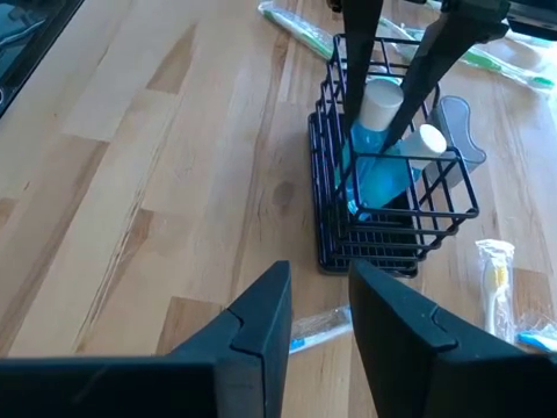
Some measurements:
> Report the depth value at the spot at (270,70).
Roughly 39.5 centimetres from the viewpoint.
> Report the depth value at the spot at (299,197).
Roughly 32.3 centimetres from the viewpoint.
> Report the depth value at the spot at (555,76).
Roughly 45.4 centimetres from the viewpoint.
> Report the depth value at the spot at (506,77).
Roughly 44.1 centimetres from the viewpoint.
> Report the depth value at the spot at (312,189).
Roughly 32.8 centimetres from the viewpoint.
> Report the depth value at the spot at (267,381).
Roughly 6.2 centimetres from the viewpoint.
